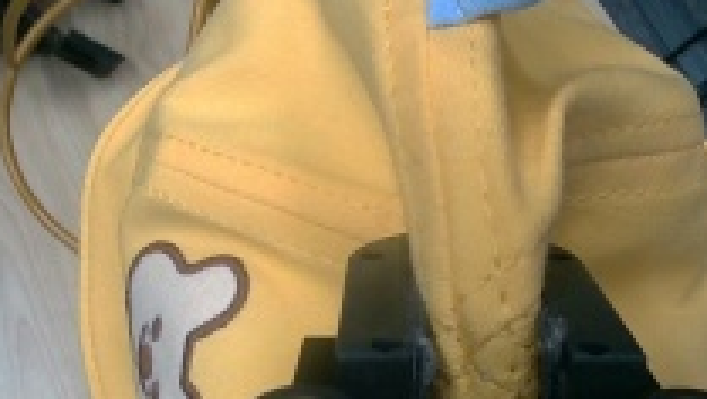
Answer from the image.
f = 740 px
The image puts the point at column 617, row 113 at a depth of 121 millimetres.
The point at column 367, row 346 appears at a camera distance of 77 millimetres.
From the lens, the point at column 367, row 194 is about 120 millimetres away.
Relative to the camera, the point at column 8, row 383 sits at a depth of 410 millimetres.
